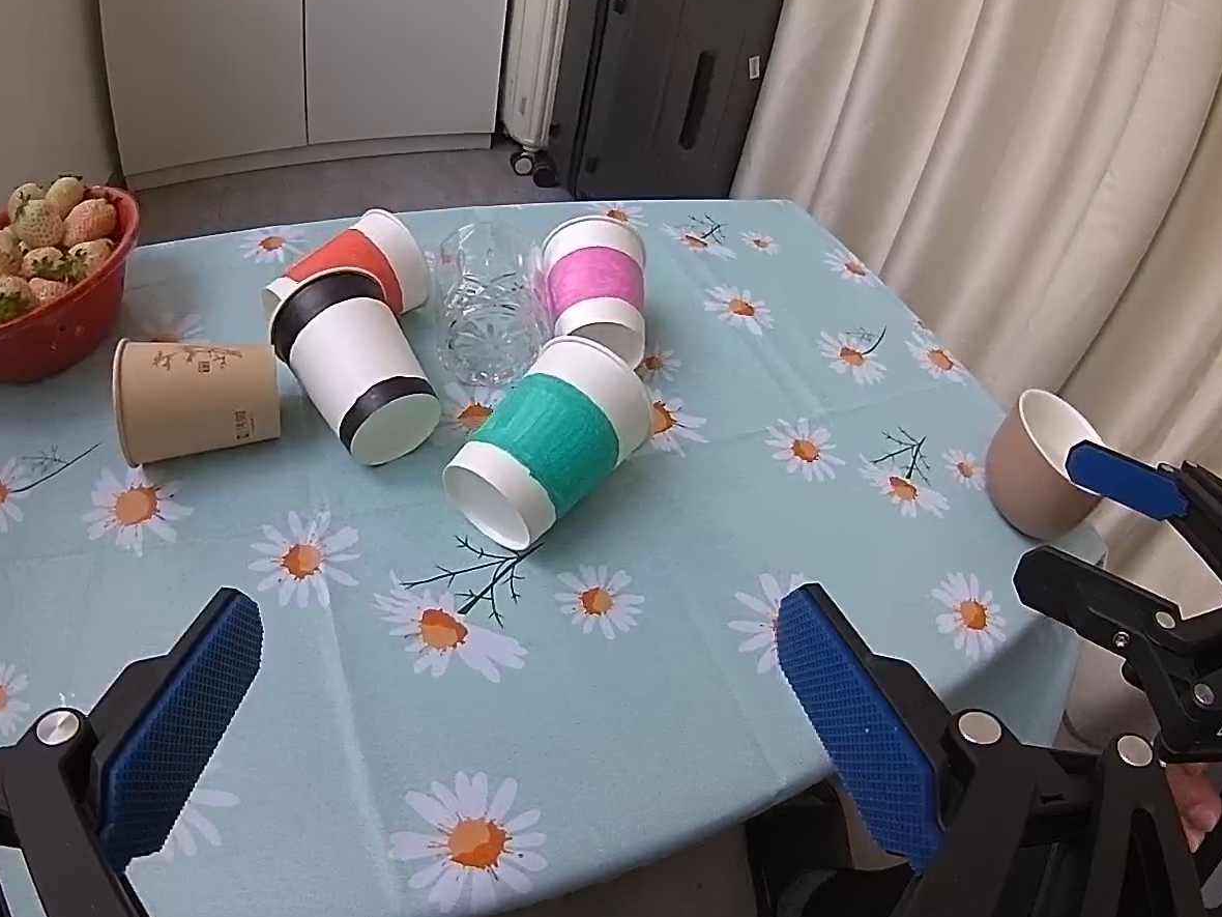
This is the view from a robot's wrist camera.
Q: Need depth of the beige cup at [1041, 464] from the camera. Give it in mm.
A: 311 mm
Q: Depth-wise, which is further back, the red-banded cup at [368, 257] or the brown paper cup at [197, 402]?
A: The red-banded cup
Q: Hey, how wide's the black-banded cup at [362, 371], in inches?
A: 2.4 in
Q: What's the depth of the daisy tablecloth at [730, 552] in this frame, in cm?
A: 32.7 cm
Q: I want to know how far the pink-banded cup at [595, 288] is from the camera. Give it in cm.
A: 38.4 cm
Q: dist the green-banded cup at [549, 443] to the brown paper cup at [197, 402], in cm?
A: 17.8 cm
